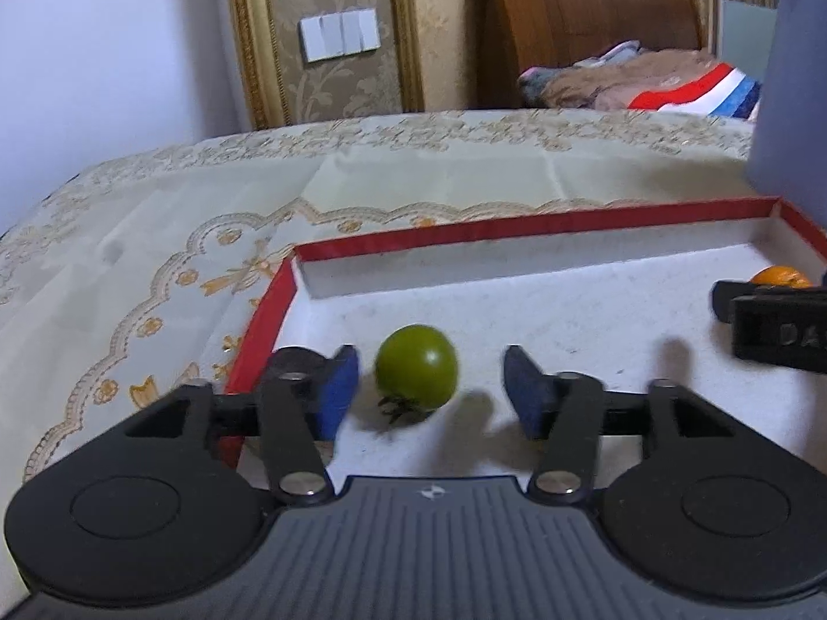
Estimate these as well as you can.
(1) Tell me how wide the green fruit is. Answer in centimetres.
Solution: 3.1 cm
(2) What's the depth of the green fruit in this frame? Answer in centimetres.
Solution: 15.6 cm
